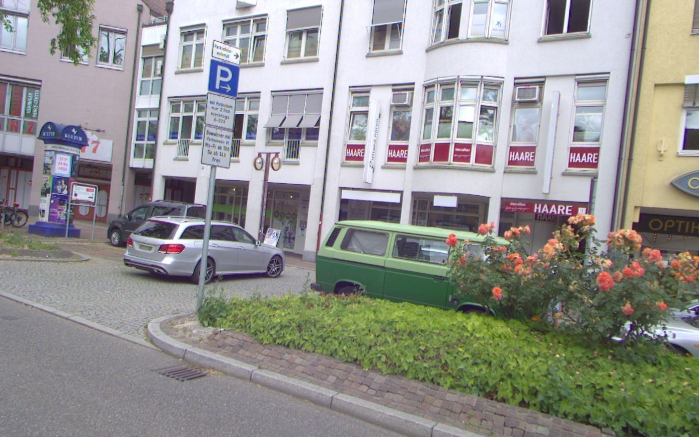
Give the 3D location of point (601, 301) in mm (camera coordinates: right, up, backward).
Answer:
(2516, -801, -5023)

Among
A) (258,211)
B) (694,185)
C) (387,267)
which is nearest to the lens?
(387,267)

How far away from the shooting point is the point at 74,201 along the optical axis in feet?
57.6

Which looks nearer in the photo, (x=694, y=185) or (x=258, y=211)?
(x=694, y=185)

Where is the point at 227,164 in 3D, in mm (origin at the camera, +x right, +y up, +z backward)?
(-1651, 709, -6577)

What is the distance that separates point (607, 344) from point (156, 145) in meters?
27.8

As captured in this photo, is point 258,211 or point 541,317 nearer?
point 541,317

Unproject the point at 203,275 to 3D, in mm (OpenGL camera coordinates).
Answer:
(-3493, -1310, -11490)

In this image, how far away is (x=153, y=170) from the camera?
26.9m

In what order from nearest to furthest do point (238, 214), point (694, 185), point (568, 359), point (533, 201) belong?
point (568, 359), point (694, 185), point (533, 201), point (238, 214)

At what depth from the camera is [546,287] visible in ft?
20.8

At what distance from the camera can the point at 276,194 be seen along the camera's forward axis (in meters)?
24.5

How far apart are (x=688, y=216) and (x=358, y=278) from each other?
12.4 m

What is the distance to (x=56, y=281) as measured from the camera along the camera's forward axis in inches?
360

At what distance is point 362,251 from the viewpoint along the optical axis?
9.79m

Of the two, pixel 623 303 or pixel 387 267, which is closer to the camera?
pixel 623 303

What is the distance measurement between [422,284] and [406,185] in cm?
962

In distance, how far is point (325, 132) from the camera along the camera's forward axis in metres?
20.1

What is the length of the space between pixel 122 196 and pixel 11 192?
748 centimetres

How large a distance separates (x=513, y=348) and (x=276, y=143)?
17.6 meters

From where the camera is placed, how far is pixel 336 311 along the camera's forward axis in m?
6.32

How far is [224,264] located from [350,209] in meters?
10.7

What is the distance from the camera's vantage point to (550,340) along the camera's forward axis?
18.2 feet
